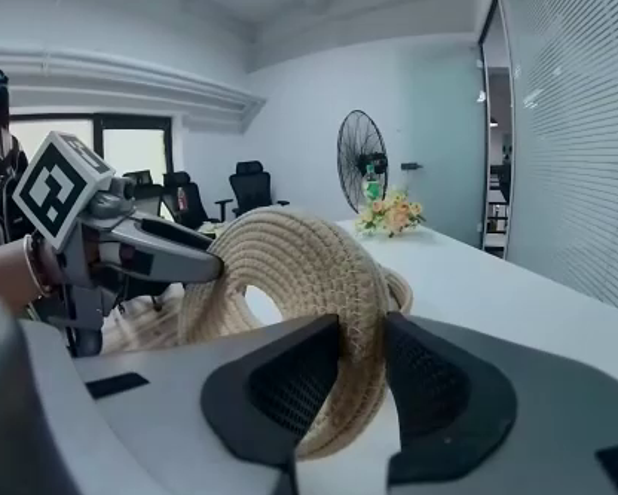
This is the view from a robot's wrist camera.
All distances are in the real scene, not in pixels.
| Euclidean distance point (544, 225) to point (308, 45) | 3.08 meters |
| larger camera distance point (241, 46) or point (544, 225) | point (241, 46) |
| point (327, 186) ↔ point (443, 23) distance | 2.30 meters |
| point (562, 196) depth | 0.50 meters |
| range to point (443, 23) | 1.28 meters |
